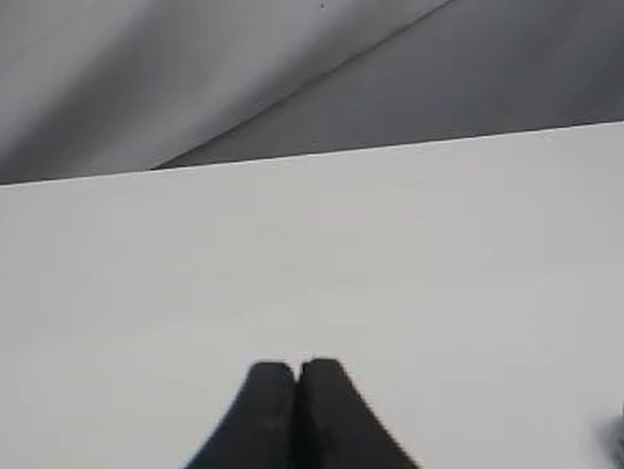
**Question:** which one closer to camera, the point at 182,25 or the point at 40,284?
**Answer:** The point at 40,284.

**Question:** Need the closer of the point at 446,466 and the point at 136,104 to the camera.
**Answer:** The point at 446,466.

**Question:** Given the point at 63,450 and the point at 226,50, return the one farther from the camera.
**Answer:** The point at 226,50.

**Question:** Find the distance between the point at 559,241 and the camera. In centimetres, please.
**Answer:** About 54.9 cm.

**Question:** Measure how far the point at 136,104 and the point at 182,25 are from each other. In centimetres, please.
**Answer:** About 10.1 cm.

